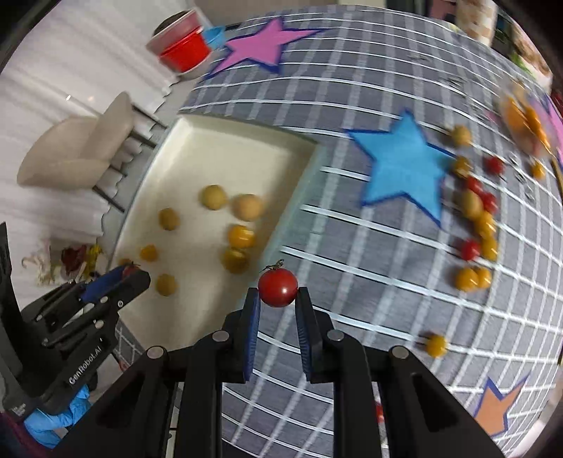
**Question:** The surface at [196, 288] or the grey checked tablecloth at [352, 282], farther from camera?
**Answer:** Probably the surface at [196, 288].

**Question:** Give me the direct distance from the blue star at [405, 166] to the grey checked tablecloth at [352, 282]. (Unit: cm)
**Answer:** It's about 12.4 centimeters.

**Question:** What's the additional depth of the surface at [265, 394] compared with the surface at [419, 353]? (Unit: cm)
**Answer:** 3.8 centimeters, approximately.

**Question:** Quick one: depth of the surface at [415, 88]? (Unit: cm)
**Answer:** The surface at [415, 88] sits about 17.7 centimeters away.

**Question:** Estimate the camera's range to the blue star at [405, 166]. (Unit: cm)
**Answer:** That's 17.6 centimeters.

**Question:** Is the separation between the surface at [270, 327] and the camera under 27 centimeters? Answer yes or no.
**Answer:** Yes

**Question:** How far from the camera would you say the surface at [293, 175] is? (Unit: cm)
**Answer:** Roughly 20.9 centimeters.

